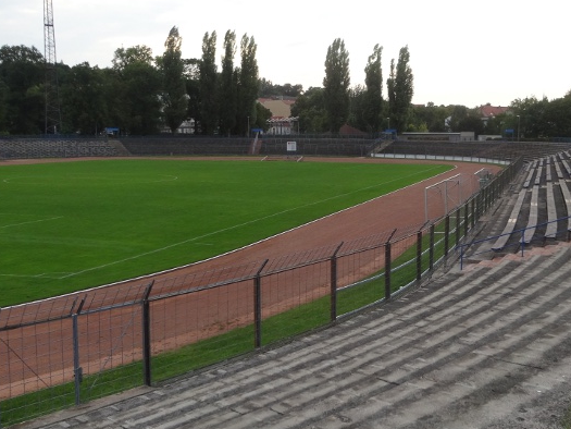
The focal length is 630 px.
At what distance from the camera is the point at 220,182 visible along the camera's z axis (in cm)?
5207

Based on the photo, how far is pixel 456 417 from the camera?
6.71 metres

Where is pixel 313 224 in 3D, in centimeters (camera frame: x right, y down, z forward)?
(141, 51, 3065)

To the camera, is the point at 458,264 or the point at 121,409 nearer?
the point at 121,409

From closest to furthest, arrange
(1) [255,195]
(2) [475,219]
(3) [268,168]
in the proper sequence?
1. (2) [475,219]
2. (1) [255,195]
3. (3) [268,168]

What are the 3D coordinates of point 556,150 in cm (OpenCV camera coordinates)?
(3231, -762, 7244)

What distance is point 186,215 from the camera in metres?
33.7

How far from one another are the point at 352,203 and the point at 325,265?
1776 cm

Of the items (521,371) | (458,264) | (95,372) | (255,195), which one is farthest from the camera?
(255,195)

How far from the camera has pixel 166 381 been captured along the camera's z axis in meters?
9.85

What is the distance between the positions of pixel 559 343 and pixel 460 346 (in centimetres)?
148

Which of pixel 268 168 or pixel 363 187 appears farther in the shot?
pixel 268 168

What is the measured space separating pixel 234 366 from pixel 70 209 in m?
28.1

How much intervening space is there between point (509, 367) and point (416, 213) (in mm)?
27274

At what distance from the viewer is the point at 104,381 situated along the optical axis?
36.9 ft

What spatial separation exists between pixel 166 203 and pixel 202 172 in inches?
953

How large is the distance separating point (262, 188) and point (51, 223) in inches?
734

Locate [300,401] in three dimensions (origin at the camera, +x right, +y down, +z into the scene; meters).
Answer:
(0.20, 2.38, 7.95)

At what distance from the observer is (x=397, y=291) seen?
1467 centimetres

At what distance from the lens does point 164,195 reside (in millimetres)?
42710

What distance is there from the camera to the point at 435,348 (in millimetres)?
9711

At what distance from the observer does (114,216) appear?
33337 millimetres

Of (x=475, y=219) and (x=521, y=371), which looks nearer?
(x=521, y=371)
